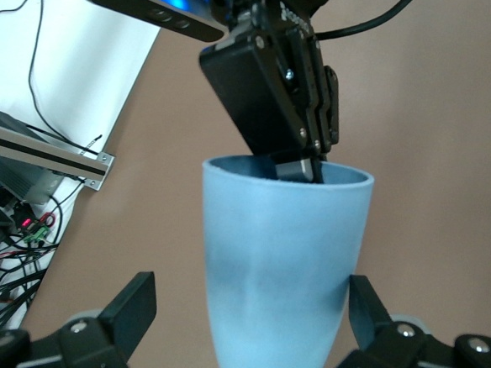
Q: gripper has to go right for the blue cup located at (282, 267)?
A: yes
